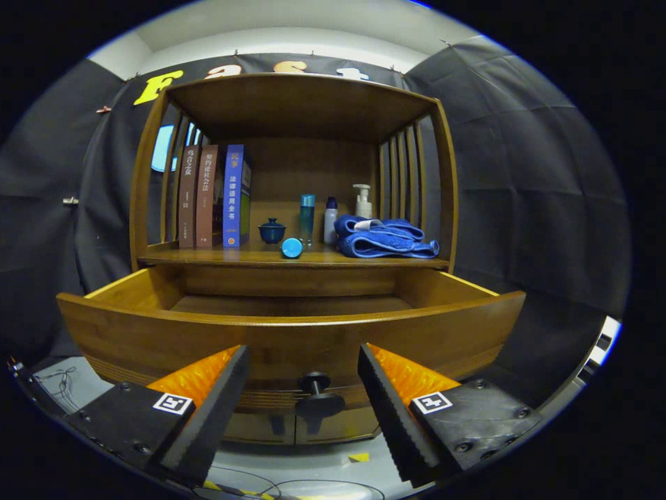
> Say which is more distant from the camera: the wooden drawer seen at (148, 333) or the pump bottle seen at (362, 201).
The pump bottle
> Let me check the distance from the spot at (361, 110) to the pump bottle seen at (362, 201). [centimeters]
27.8 centimeters
> Can you tell if the folded blue towel seen at (388, 237) is more than 95 centimeters away from the camera?
No
> Which is the more faraway one, the spot at (380, 407) or the small blue lidded cup seen at (272, 230)?
The small blue lidded cup seen at (272, 230)
> Give me the range from the camera to the teal bottle seen at (307, 217). [centimeters]
56.4 centimeters
> Tell me which of the spot at (272, 366) and the spot at (316, 181) is more distant from the lens.
The spot at (316, 181)
